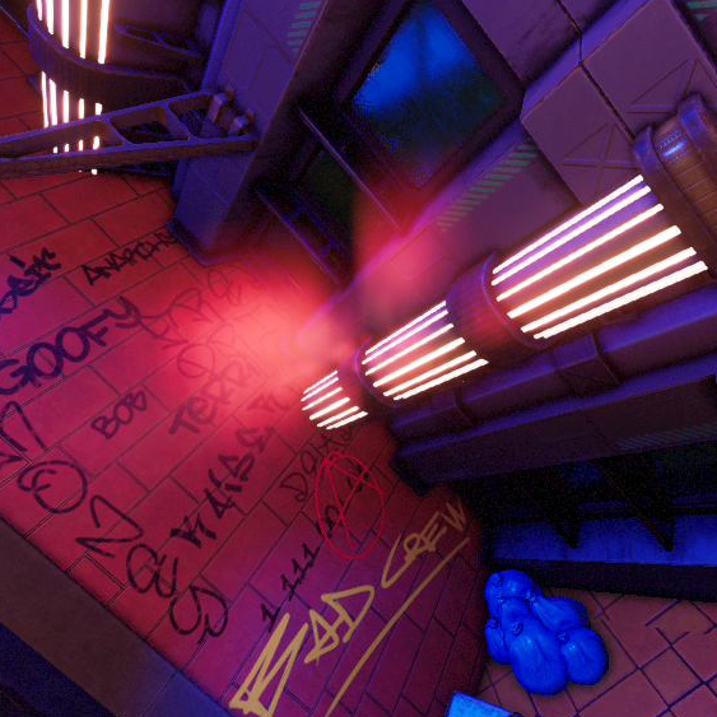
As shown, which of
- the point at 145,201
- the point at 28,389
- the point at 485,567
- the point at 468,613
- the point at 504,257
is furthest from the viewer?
the point at 485,567

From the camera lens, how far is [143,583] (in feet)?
13.6

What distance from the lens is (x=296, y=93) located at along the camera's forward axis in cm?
371

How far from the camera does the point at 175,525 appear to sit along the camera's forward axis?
14.7 feet

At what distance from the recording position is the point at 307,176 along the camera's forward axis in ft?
16.1

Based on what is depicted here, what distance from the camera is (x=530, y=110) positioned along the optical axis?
8.72 feet

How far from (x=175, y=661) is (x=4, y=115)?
655 centimetres

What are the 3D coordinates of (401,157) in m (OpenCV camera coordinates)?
(0.45, -2.07, 4.16)

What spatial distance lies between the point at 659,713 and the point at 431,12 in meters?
7.06

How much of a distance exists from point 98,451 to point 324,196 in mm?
3815

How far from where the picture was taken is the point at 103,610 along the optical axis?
380 centimetres

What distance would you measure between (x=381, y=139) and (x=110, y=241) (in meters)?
3.60

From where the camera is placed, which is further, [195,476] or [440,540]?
[440,540]

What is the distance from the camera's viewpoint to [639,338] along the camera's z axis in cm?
359

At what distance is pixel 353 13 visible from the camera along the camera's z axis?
3224 mm

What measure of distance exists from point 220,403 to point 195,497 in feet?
3.79

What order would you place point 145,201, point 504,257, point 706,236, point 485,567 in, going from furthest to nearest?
point 485,567 > point 145,201 > point 504,257 > point 706,236

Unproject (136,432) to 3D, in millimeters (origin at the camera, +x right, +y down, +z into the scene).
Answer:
(-2482, 825, 4586)

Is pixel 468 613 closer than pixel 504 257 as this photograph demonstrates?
No

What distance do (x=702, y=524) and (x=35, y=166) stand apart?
23.5 feet

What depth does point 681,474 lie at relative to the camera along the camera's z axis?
15.4ft

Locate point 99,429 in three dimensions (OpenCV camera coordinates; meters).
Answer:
(-2.78, 0.76, 4.40)

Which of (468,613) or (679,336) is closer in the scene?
(679,336)
